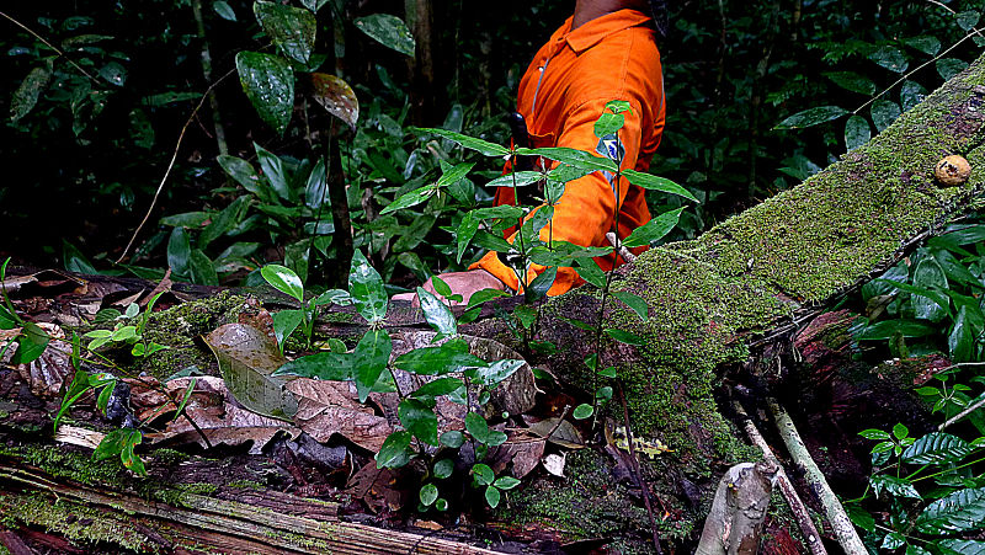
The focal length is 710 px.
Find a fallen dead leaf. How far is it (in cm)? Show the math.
Position in the image: (336, 414)
Endpoints: (287, 388), (385, 438)
Span in the image = sqrt((385 - 287)**2 + (438 - 388)**2) = 110 px
Physical span ~ 13.5 cm
Depth = focal length * physical span / span in the image = 710 * 13.5 / 110 = 87.1 cm
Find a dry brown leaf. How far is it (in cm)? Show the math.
Position in the image: (219, 419)
Endpoints: (168, 389), (299, 433)
Span in the image = sqrt((299 - 168)**2 + (433 - 389)**2) = 138 px
Physical span ~ 17.0 cm
Depth = focal length * physical span / span in the image = 710 * 17.0 / 138 = 87.5 cm
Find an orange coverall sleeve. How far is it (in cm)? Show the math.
Position in the image: (581, 195)
Endpoints: (517, 288), (631, 99)
Span in the image = sqrt((631 - 517)**2 + (288 - 99)**2) = 221 px
Physical span ~ 40.4 cm
Depth = focal length * physical span / span in the image = 710 * 40.4 / 221 = 129.8 cm
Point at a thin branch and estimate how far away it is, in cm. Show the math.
Position in the image: (171, 163)
Endpoints: (117, 263), (233, 69)
Span in the image = sqrt((233 - 117)**2 + (263 - 69)**2) = 226 px
Physical span ~ 41.2 cm
Depth = focal length * physical span / span in the image = 710 * 41.2 / 226 = 129.4 cm
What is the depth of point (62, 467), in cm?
80.7
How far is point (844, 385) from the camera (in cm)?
117.9
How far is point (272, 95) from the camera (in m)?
1.045
